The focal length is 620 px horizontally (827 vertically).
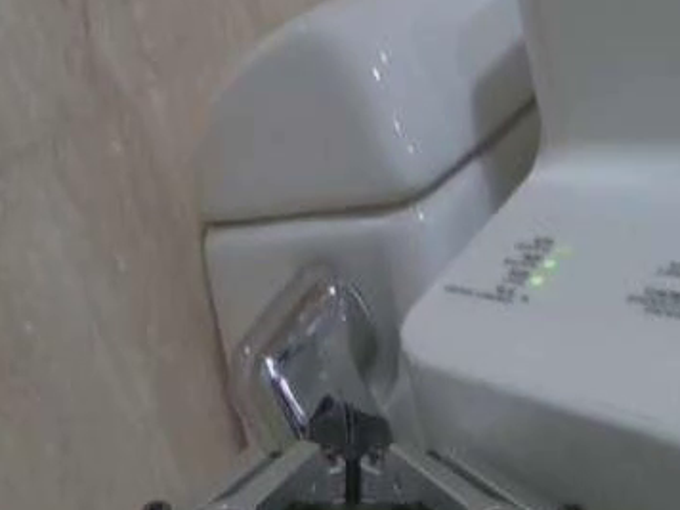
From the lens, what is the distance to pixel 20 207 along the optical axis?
1.086 ft

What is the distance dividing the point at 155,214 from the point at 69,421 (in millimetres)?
102

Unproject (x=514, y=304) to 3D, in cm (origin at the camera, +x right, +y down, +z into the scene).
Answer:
(5.3, 1.1, 19.2)

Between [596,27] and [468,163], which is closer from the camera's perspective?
[596,27]

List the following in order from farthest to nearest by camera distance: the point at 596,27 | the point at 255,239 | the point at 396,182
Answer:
the point at 255,239 > the point at 396,182 > the point at 596,27

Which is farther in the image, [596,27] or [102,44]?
[102,44]

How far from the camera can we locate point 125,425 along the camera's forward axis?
36.3cm

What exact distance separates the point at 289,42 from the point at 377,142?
0.207ft

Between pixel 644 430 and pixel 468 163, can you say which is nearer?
pixel 644 430

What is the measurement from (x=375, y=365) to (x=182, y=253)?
0.150m

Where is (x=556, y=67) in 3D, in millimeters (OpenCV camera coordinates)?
(80, -52, 232)

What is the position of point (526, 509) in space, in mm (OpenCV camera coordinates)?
(40, 41, 136)

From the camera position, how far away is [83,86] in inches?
14.31

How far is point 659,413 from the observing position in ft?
0.482

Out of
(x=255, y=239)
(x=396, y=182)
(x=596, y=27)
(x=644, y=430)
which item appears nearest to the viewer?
(x=644, y=430)

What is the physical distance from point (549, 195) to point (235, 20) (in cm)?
28.5

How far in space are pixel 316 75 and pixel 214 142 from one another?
0.303 feet

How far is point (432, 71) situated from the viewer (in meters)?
0.286

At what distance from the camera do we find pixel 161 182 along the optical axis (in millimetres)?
382

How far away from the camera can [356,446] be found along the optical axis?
181 millimetres

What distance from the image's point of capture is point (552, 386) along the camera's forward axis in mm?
164

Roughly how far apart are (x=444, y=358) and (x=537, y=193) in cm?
7.8

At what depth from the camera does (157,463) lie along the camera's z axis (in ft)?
1.231
